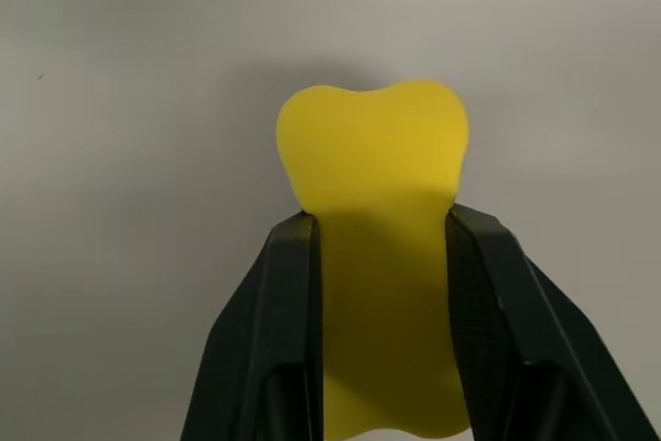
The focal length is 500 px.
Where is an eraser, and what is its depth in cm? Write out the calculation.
Location: (372, 154)
Edges: (371, 89), (380, 427)
Apparent span = √((380 − 371)² + (427 − 89)²) = 338 px
Actual span ≈ 6.1 cm
Distance from the camera = focal length × actual span ÷ apparent span = 500 × 6.1 ÷ 338 = 9.0 cm
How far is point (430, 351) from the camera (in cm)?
8.7
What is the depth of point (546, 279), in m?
0.070
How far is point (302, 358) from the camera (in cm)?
6.1
